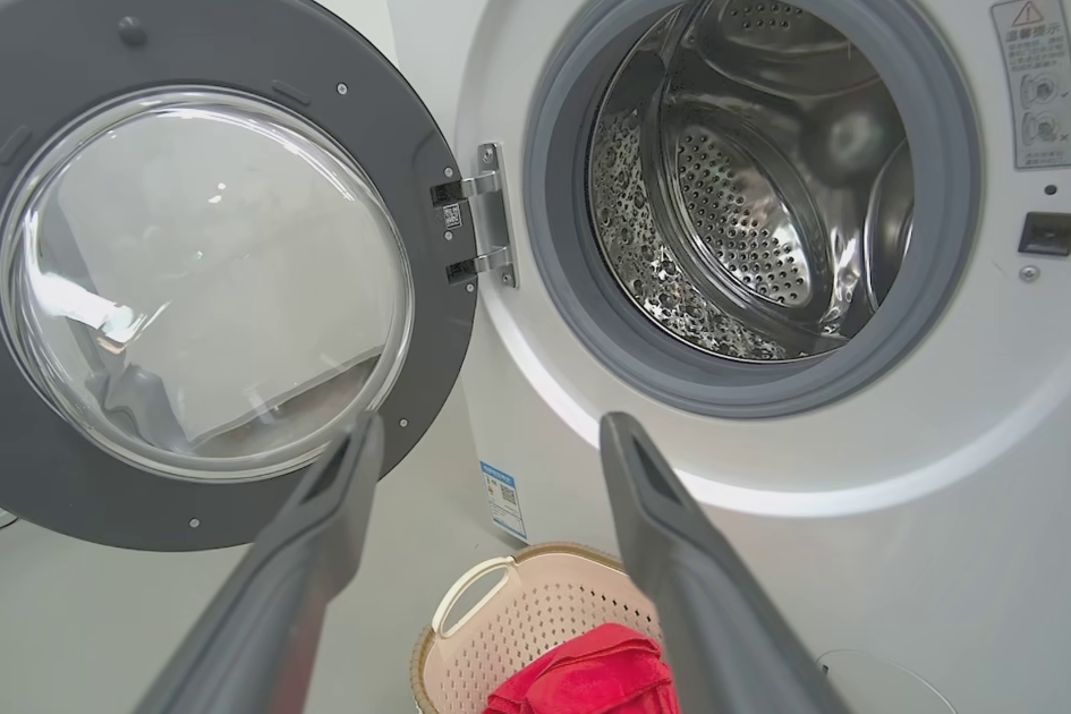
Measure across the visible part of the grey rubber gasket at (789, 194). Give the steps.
Actual size ≈ 28.7 cm
Endpoints: (525, 194), (980, 194)
Apparent size = 980 − 525 = 455 px
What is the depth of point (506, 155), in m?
0.460
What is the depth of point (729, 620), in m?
0.060
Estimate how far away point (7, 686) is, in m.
0.667
